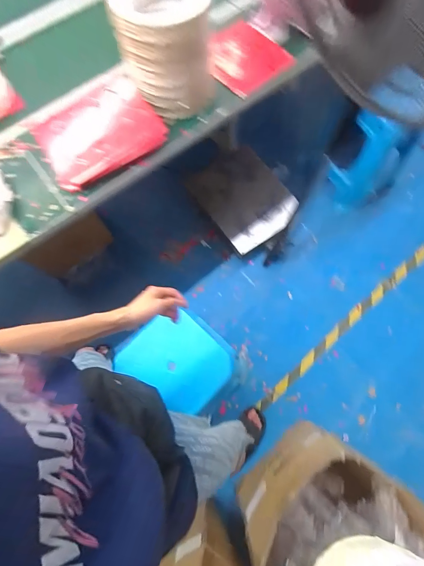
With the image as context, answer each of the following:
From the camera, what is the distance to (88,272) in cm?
135.9

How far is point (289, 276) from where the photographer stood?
4.638ft

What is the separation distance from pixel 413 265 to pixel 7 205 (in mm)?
1702

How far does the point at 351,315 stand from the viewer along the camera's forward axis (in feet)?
4.438

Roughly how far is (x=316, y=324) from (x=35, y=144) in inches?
49.05

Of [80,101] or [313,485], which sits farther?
[313,485]

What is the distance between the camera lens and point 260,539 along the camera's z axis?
769 mm

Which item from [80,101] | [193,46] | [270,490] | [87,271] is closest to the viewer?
[193,46]

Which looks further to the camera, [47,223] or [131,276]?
[131,276]

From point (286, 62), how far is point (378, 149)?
24.49 inches

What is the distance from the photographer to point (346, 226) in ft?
4.558

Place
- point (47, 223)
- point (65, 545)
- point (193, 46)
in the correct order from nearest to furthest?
1. point (65, 545)
2. point (193, 46)
3. point (47, 223)

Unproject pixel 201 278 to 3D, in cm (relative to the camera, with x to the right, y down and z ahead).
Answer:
(-5.4, -2.2, 148.2)

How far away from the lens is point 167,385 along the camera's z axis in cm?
86.5

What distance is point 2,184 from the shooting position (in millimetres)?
724

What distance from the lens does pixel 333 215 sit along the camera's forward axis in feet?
4.621

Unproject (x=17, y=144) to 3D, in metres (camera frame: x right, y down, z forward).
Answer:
(-0.517, -0.369, 0.785)

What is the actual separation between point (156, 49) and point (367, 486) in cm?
127.3

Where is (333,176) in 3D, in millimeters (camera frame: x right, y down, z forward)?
(576, -508, 1404)

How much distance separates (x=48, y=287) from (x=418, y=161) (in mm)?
1830

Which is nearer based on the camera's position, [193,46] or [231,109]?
[193,46]

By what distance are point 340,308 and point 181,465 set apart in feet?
3.675

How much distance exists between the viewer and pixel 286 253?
139.3 cm
